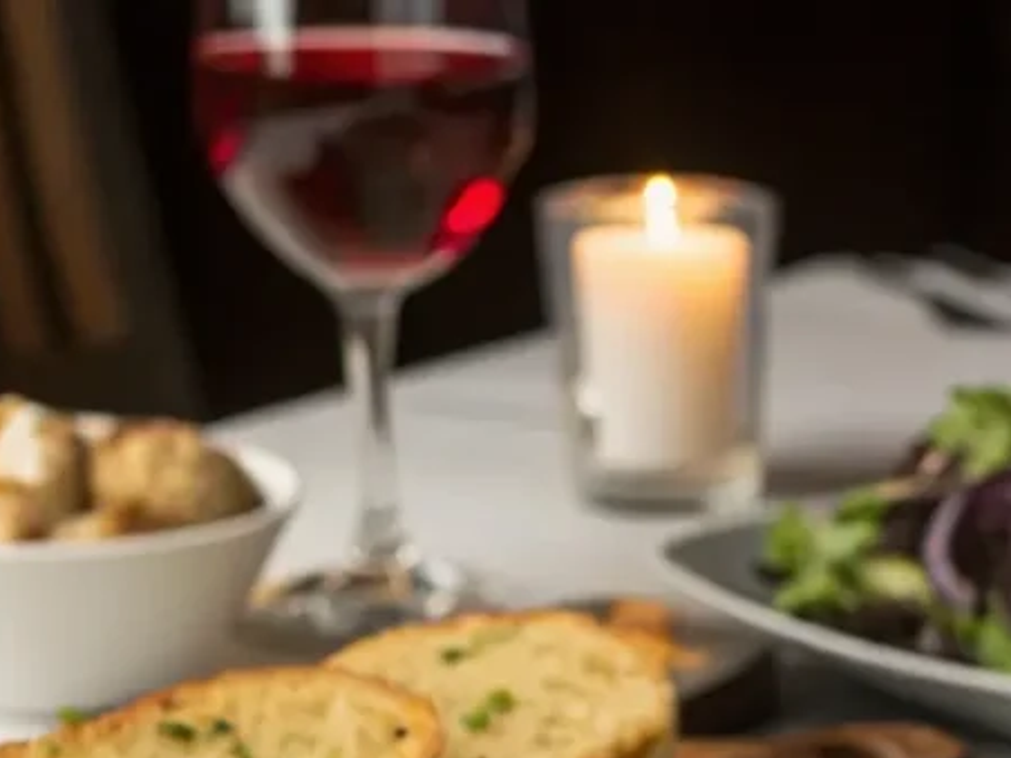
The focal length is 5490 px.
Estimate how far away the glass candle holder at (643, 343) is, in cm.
158.4
